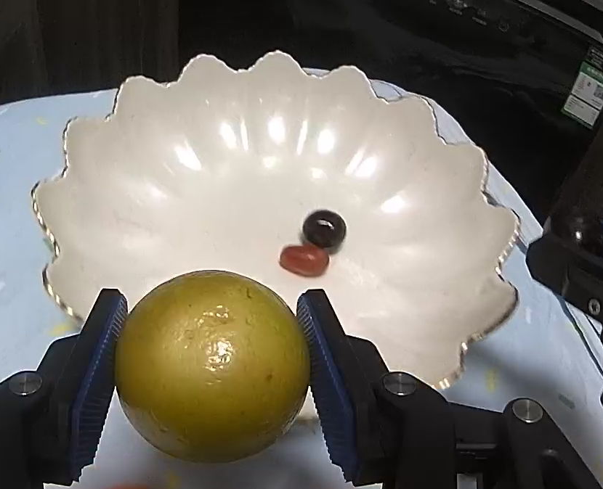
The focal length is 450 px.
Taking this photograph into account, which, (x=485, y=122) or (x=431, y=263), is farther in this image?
(x=485, y=122)

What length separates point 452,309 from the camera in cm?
25.5

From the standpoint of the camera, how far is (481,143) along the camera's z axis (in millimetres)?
513

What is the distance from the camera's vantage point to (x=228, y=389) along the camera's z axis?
0.085 metres

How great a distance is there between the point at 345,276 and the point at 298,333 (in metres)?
0.191

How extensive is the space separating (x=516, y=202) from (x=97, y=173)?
0.343 metres

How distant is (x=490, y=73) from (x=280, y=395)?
1.562 ft

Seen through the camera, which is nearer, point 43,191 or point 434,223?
point 43,191

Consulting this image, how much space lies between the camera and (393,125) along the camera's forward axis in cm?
33.5

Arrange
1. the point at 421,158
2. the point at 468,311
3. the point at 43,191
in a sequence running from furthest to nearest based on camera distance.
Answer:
the point at 421,158 → the point at 468,311 → the point at 43,191

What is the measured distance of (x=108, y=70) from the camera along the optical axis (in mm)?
583

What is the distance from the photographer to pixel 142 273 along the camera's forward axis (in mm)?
259

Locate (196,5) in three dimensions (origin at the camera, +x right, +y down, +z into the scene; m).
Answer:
(-0.143, -0.348, 0.570)

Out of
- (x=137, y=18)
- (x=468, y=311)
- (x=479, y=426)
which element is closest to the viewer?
(x=479, y=426)

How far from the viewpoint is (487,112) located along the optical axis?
19.01 inches

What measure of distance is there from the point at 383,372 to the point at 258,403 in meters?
0.025

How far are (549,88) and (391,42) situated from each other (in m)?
0.197

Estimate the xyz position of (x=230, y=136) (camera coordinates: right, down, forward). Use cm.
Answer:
(-5.4, -8.3, 33.5)

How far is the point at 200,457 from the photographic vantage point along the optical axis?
0.296 feet

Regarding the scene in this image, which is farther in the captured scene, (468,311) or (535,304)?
(535,304)

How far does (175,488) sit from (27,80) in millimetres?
511

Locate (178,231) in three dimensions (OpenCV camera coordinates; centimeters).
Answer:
(-8.2, -0.8, 29.0)

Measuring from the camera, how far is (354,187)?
34.1cm
